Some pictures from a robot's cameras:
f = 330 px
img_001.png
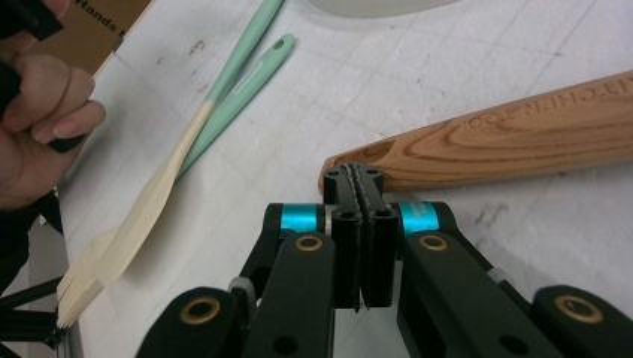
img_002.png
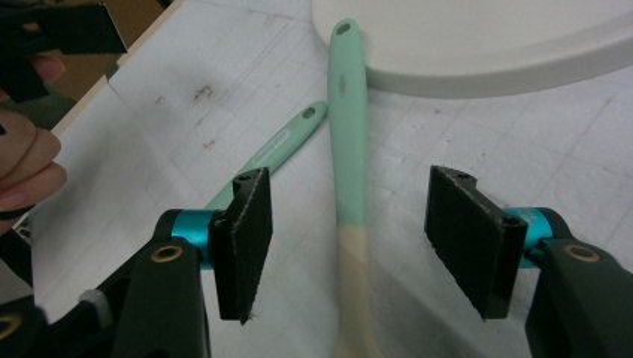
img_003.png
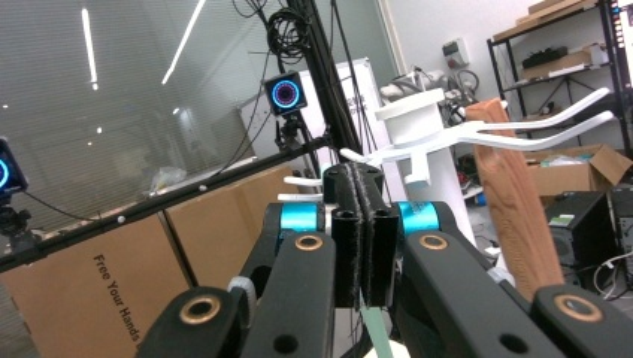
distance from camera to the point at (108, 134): 2.300 m
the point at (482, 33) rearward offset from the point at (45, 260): 1.504 m
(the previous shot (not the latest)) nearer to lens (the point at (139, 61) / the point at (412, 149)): The point at (412, 149)
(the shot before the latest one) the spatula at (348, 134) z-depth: 0.130 m
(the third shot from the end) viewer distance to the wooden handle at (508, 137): 0.075 m
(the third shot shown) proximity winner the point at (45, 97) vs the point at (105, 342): The point at (105, 342)
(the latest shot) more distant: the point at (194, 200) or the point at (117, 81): The point at (117, 81)
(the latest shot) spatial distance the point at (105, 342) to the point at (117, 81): 1.764 m
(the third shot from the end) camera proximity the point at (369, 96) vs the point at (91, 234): The point at (369, 96)
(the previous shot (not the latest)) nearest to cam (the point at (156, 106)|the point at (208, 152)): The point at (208, 152)
